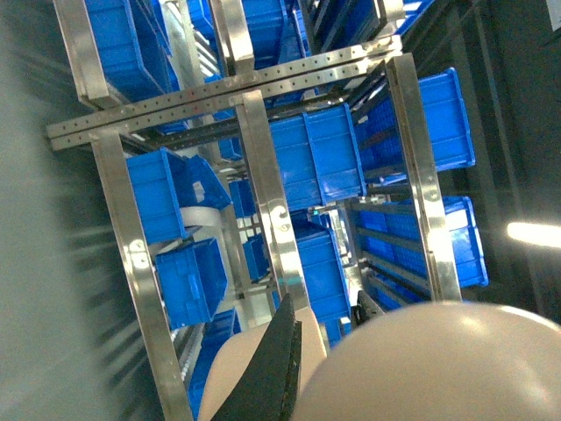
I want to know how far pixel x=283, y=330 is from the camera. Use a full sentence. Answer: Along the camera's viewing axis, pixel x=283, y=330 is 0.08 m out.
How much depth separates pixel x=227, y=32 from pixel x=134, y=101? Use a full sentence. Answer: The extra depth of pixel x=134, y=101 over pixel x=227, y=32 is 0.30 m.
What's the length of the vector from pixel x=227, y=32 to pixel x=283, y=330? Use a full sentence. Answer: The distance of pixel x=227, y=32 from pixel x=283, y=330 is about 1.36 m.
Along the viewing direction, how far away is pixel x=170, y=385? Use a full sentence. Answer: Pixel x=170, y=385 appears at a camera distance of 1.38 m.
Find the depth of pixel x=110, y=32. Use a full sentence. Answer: Relative to the camera, pixel x=110, y=32 sits at a depth of 1.30 m.
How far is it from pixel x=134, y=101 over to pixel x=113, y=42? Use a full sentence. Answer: Between pixel x=134, y=101 and pixel x=113, y=42, the distance is 0.28 m.
